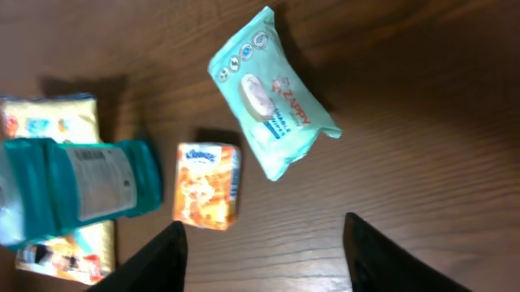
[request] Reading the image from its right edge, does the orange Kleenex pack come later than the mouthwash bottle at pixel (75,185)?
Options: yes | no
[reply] no
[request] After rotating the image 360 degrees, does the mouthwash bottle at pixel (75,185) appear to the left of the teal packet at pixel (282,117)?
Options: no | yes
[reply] yes
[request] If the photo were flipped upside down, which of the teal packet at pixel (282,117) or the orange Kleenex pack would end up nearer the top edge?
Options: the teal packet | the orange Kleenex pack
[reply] the orange Kleenex pack
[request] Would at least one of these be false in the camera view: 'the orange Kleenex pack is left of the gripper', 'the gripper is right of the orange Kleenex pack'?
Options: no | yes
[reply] no
